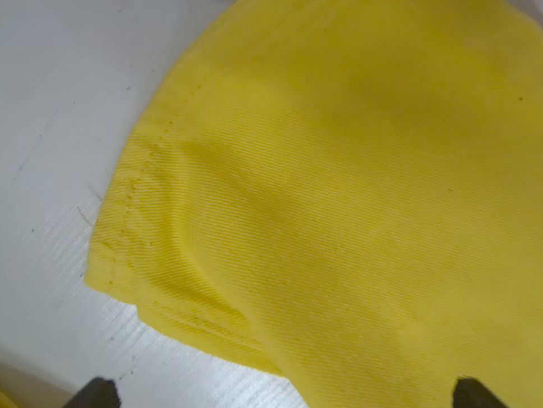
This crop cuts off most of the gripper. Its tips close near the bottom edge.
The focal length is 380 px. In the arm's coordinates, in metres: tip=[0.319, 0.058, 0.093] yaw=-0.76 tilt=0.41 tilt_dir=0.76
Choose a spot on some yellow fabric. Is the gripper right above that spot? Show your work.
Yellow fabric: at (390, 215)
Going straight down, the gripper lands at: (282, 299)
Gap right in the image ≈ 0.046 m
Gap up in the image ≈ 0.033 m
Image right, in the arm's axes = (cos(yaw), sin(yaw)) = (cos(-0.76), sin(-0.76)) = (0.725, -0.689)
Image up, in the arm's axes = (-sin(yaw), cos(yaw)) = (0.689, 0.725)
Move = gap right · image right + gap up · image up = 0.046 · (0.725, -0.689) + 0.033 · (0.689, 0.725) = (0.056, -0.008) m
New position = tip + move = (0.319, 0.058) + (0.056, -0.008) = (0.375, 0.050) m
Distance to move = √(0.056² + (-0.008)²) = 0.057 m
Lined up (within 0.02 m)? 0.057 ≥ 0.02, so no
